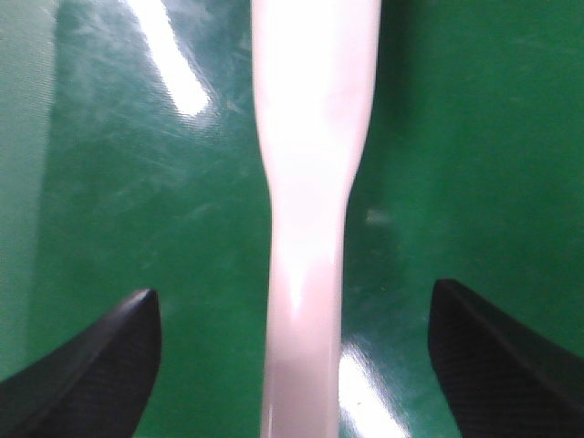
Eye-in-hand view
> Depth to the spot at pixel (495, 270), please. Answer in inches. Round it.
It's about 8 in away.
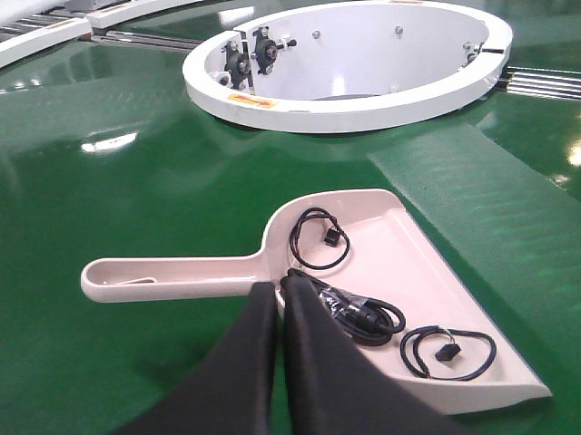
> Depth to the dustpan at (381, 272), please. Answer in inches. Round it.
It's about 16 in away.
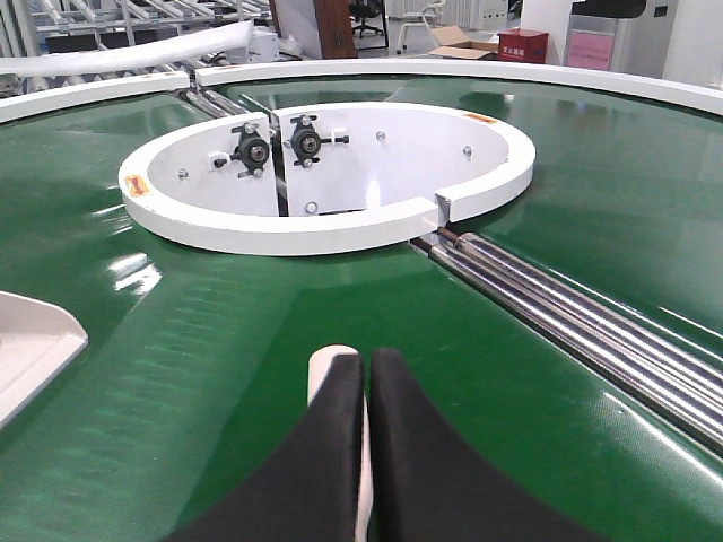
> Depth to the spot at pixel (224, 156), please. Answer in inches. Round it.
It's about 41 in away.
